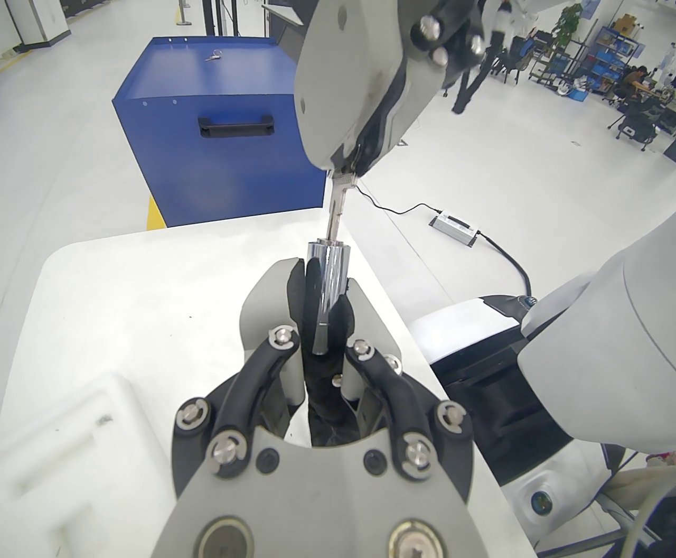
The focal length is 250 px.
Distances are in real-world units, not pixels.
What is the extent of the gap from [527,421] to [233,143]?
0.961 meters

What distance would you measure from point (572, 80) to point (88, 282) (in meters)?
7.475

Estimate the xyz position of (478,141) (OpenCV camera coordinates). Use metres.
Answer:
(1.622, -1.487, 2.553)

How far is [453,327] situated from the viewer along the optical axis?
760 millimetres

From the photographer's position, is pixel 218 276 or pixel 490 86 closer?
pixel 218 276

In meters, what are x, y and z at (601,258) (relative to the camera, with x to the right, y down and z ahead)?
(2.004, -0.188, 1.683)

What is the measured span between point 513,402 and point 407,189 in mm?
1599

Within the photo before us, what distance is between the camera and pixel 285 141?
543 millimetres

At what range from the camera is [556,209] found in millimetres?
1973

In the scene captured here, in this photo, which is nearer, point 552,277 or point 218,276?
point 218,276

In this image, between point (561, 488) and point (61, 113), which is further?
point (61, 113)

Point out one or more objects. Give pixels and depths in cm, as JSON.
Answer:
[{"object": "silver key", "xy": [336, 203], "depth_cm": 12.1}, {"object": "blue cabinet", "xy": [211, 138], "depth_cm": 48.9}]

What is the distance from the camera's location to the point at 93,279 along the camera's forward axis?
0.427 metres

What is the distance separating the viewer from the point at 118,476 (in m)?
0.249

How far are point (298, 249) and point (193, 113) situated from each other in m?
0.316

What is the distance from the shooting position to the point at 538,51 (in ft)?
14.273

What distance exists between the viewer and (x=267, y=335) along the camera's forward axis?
92 millimetres

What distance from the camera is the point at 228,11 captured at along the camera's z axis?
3.019 meters
